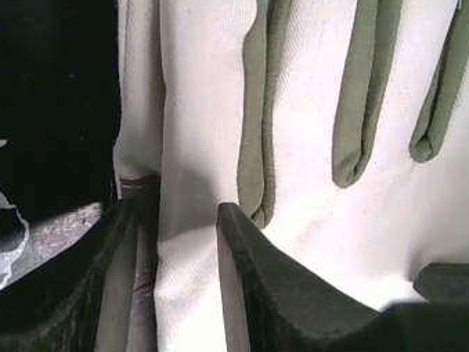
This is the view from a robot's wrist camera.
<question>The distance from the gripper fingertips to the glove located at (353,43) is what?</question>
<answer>Estimated at 2.7 in.</answer>
